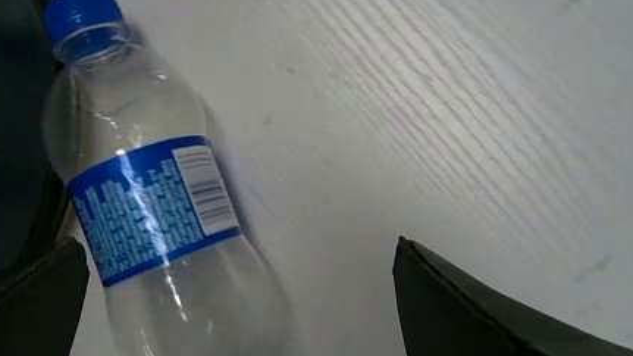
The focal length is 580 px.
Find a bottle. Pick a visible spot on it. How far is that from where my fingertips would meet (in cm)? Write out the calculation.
Where the fingertips would meet: at (239, 253), depth ≈ 14.9 cm
Bottle: at (193, 294), depth ≈ 20.5 cm
Forward = object depth − fingertip depth = 20.5 − 14.9 = 5.6 cm
Right of the fingertips ≈ -1.9 cm
Down from the fingertips ≈ 2.1 cm
Total distance = √(forward² + right² + down²) = √(5.6² + (-1.9)² + 2.1²) = 6.3 cm
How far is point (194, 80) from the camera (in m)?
0.253
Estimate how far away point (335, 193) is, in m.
0.239
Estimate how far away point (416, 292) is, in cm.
12.9
